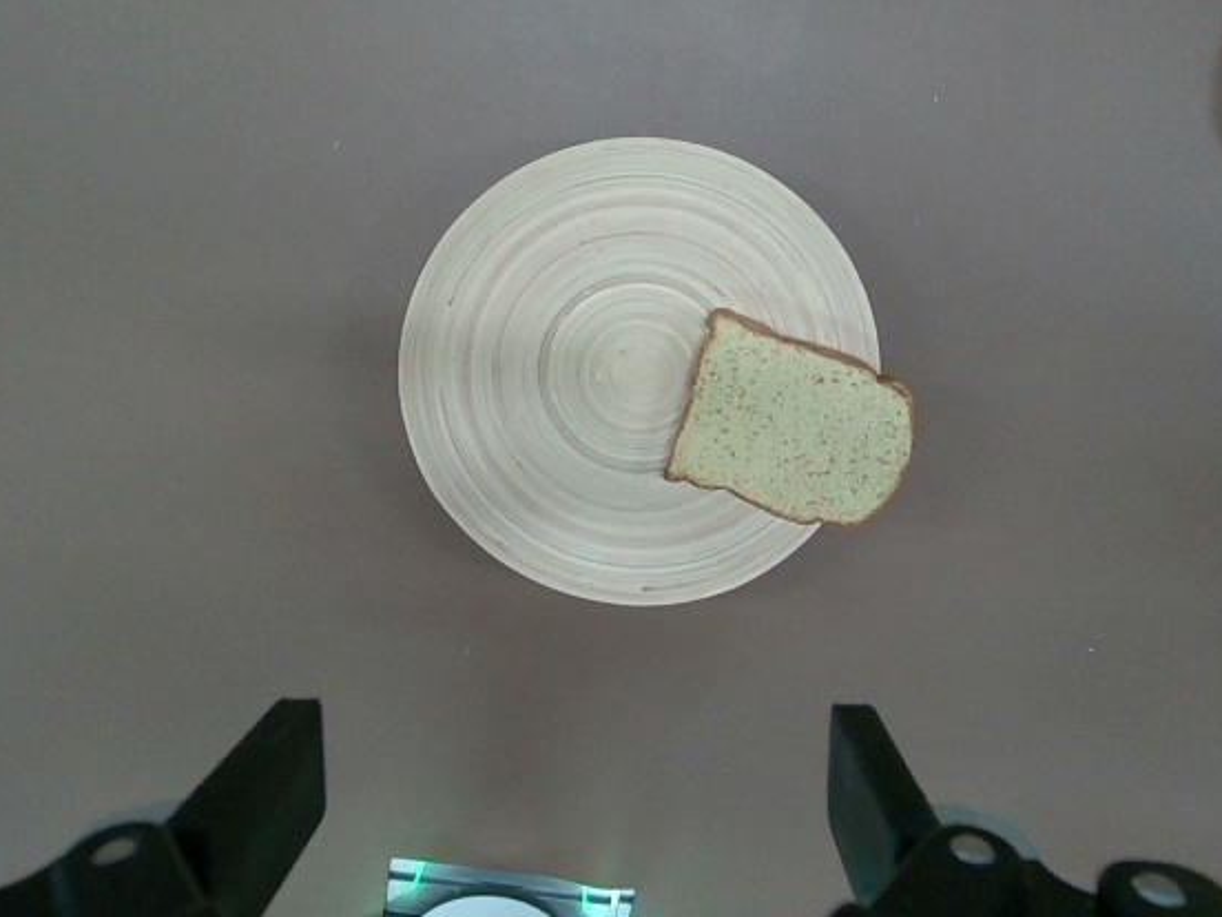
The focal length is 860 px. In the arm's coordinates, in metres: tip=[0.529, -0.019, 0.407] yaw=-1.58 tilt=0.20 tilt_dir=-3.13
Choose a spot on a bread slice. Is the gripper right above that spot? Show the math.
Bread slice: pixel (793, 424)
Spot straight below the gripper: (616, 311)
Gap right in the image ≈ 0.110 m
Gap up in the image ≈ -0.065 m
Image right, in the arm's axes = (cos(yaw), sin(yaw)) = (cos(-1.58), sin(-1.58)) = (-0.009, -1.000)
Image up, in the arm's axes = (-sin(yaw), cos(yaw)) = (1.000, -0.009)
Move = gap right · image right + gap up · image up = 0.110 · (-0.009, -1.000) + (-0.065) · (1.000, -0.009) = (-0.066, -0.109) m
Target = tip + move = (0.529, -0.019) + (-0.066, -0.109) = (0.463, -0.128) m
Distance to move = √((-0.066)² + (-0.109)²) = 0.127 m
Lined up (within 0.02 m)? 0.127 ≥ 0.02, so no
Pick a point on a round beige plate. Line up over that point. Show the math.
Round beige plate: pixel (567, 295)
Spot straight below the gripper: (616, 311)
Gap right in the image ≈ -0.031 m
Gap up in the image ≈ 0.011 m
Image right, in the arm's axes = (cos(yaw), sin(yaw)) = (cos(-1.58), sin(-1.58)) = (-0.009, -1.000)
Image up, in the arm's axes = (-sin(yaw), cos(yaw)) = (1.000, -0.009)
Move = gap right · image right + gap up · image up = -0.031 · (-0.009, -1.000) + 0.011 · (1.000, -0.009) = (0.011, 0.031) m
Target = tip + move = (0.529, -0.019) + (0.011, 0.031) = (0.540, 0.012) m
Distance to move = √(0.011² + 0.031²) = 0.033 m
Lined up before the move (within 0.02 m)? 0.033 ≥ 0.02, so no
